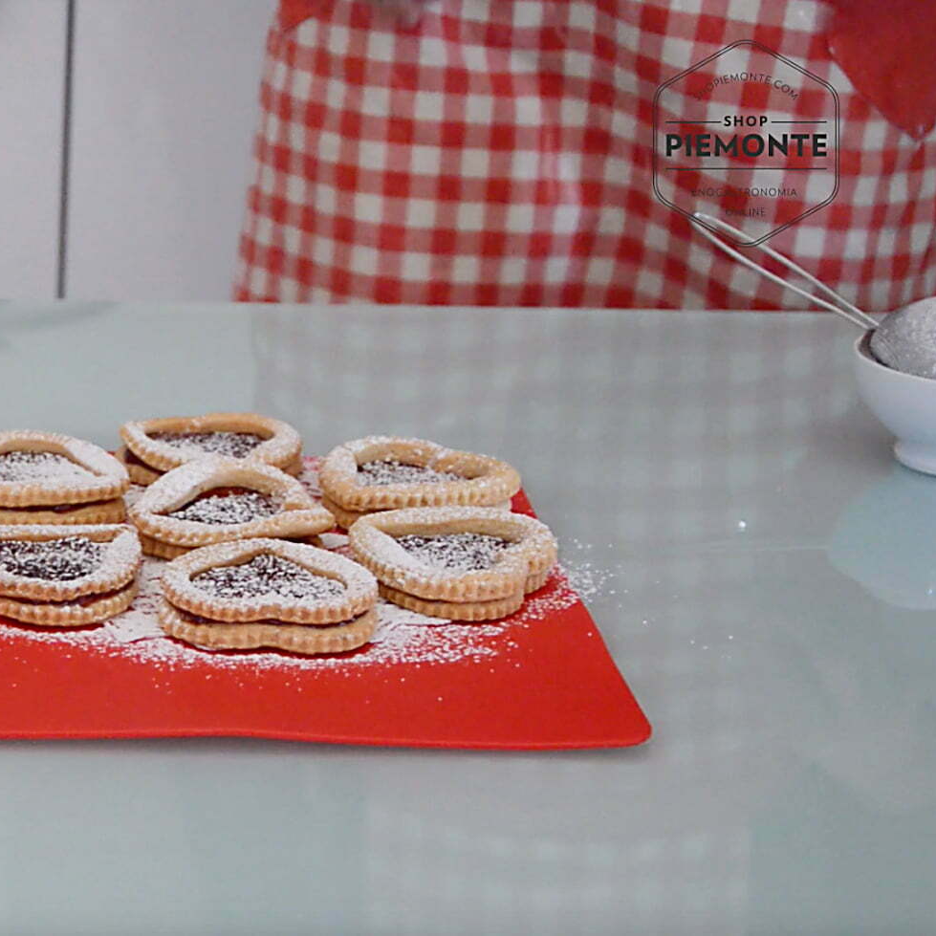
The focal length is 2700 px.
Prompt: Where along the depth axis is the spot at pixel (324, 578), counting from the camera? Give it in mm. Leave out the unit.
Response: 940

Prompt: Tell me the distance from the camera to the jam filled cookie seen at (269, 598). Give it in mm. Leave out the unit.
Response: 918

Prompt: Work out how far the red silicone mat seen at (109, 680) is from the camera's viewpoint. Give it in mm. Leave out the unit.
Response: 890

Prompt: How much distance lies between the spot at pixel (198, 774) and the jam filled cookie seen at (269, 598), point to point? Give it in mm. Leave out the unit.
Response: 99

Prompt: Give me the depth of the spot at pixel (198, 774). Give it in mm. Leave out the unit.
Response: 837

